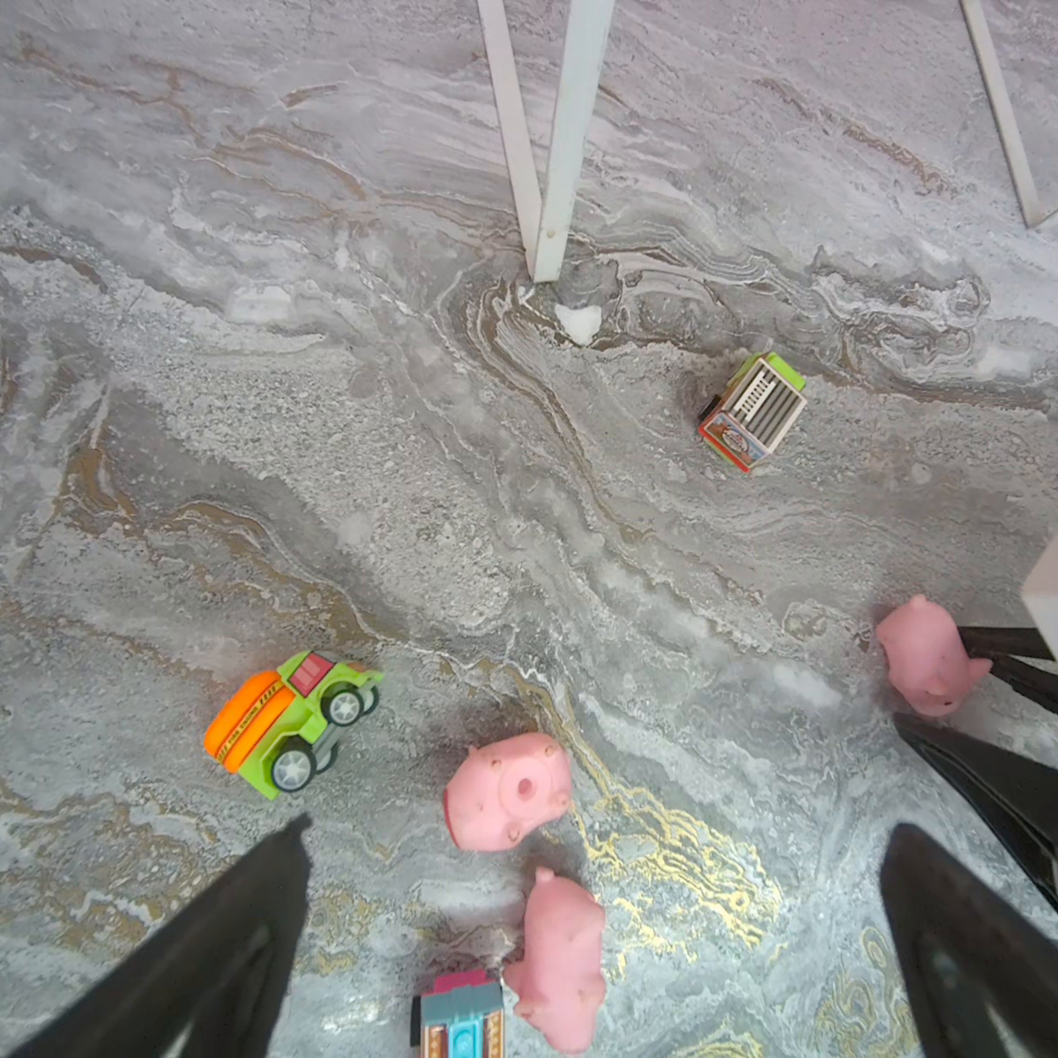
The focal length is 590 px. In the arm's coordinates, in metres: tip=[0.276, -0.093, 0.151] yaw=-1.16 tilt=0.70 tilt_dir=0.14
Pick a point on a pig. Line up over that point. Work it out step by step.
Pig: pixel (933, 674)
Going straight down, the gripper lands at: (522, 743)
Gap right in the image ≈ 0.171 m
Gap up in the image ≈ 0.019 m
Image right, in the arm's axes = (cos(yaw), sin(yaw)) = (cos(-1.16), sin(-1.16)) = (0.399, -0.917)
Image up, in the arm's axes = (-sin(yaw), cos(yaw)) = (0.917, 0.399)
Move = gap right × image right + gap up × image up = 0.171 × (0.399, -0.917) + 0.019 × (0.917, 0.399) = (0.086, -0.149) m
New position = tip + move = (0.276, -0.093) + (0.086, -0.149) = (0.362, -0.242) m
Length of the move = √(0.086² + (-0.149)²) = 0.172 m
Already lined up (within 0.02 m)? 0.172 ≥ 0.02, so no
